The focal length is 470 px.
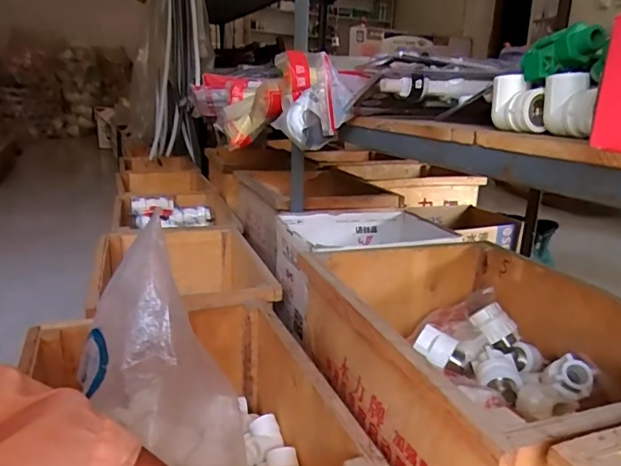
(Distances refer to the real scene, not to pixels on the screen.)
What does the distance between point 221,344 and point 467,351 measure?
1.306 ft

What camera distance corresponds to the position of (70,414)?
0.275 metres

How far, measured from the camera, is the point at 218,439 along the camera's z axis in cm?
59.8

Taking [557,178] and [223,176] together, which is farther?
[223,176]

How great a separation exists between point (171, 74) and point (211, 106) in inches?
38.33

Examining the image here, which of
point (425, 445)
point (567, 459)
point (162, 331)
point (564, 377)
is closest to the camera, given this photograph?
point (567, 459)

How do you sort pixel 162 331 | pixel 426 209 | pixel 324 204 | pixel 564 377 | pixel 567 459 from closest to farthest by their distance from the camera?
pixel 567 459 → pixel 162 331 → pixel 564 377 → pixel 324 204 → pixel 426 209

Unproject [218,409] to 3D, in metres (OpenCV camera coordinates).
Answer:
(-0.123, 0.235, 0.635)

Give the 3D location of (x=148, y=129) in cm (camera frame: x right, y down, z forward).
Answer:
(-90.6, -57.9, 265.9)

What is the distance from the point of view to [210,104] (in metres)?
1.263

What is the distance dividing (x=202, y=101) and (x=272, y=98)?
39.2 centimetres

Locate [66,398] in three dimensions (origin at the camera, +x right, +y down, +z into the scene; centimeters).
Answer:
(-14.4, 9.7, 28.0)

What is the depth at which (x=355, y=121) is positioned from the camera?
28.50 inches

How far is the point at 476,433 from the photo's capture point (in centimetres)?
33.5

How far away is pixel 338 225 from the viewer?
1.009 metres

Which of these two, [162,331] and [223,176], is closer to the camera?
[162,331]

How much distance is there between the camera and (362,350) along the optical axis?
53.1 cm

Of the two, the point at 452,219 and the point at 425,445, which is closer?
the point at 425,445

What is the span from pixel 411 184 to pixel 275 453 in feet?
3.191

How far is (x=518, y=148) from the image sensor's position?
1.392 ft

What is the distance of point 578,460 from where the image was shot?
30.0 cm

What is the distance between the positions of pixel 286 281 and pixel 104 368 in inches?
17.29

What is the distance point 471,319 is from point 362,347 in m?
0.245
